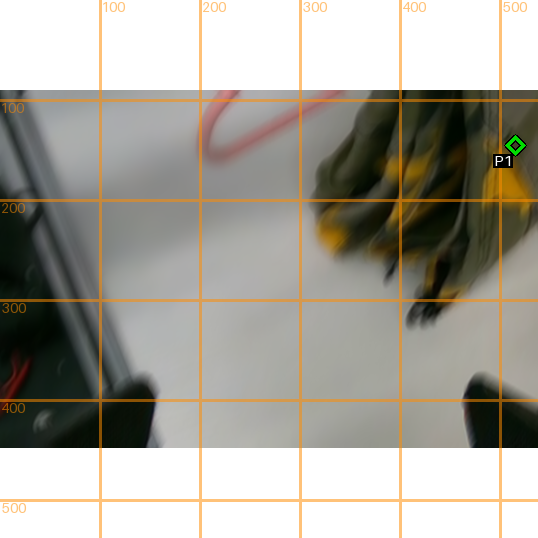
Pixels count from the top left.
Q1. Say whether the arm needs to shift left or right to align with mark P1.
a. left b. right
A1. b. right

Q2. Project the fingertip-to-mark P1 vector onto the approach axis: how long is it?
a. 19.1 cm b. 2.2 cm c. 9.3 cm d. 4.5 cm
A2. a. 19.1 cm

